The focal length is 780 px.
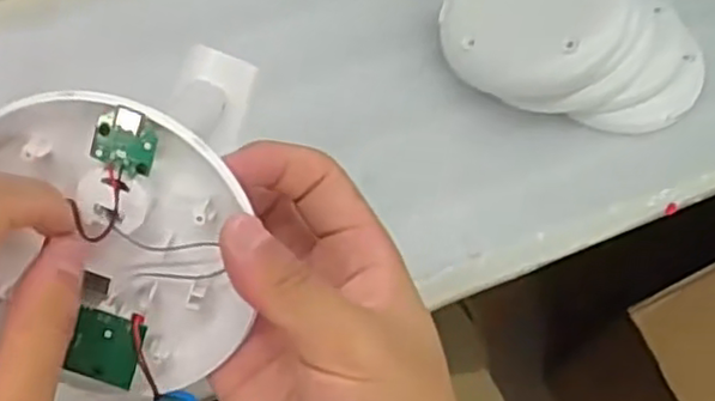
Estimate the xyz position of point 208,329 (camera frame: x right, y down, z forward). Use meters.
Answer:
(-0.053, 0.046, 0.271)

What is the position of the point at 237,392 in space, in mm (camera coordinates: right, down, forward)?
(-42, 67, 265)

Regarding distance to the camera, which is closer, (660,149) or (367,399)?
(367,399)

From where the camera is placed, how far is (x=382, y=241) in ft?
0.873

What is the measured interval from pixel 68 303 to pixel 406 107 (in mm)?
307

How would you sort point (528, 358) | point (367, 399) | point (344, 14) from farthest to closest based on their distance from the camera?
point (528, 358) → point (344, 14) → point (367, 399)

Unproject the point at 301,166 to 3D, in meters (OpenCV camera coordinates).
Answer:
(-0.019, -0.011, 0.265)

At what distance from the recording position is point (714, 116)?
51.6 centimetres

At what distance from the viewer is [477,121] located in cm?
50.4

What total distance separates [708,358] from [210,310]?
0.423 metres

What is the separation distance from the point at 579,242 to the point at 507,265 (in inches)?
1.84

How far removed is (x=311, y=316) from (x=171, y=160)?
0.233 feet

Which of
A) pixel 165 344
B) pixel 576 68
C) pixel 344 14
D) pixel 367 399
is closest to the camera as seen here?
pixel 367 399

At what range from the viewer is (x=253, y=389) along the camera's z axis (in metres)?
0.262

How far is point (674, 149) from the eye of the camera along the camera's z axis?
1.664 feet

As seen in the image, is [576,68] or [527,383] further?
[527,383]

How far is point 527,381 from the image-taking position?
1203 mm

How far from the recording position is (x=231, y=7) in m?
0.518

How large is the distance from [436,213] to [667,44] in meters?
0.181

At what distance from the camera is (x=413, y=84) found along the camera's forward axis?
1.673 feet

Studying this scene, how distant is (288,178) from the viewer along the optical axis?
264 mm

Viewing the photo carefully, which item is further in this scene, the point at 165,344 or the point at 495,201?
the point at 495,201

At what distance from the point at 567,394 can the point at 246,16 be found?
83.7 centimetres
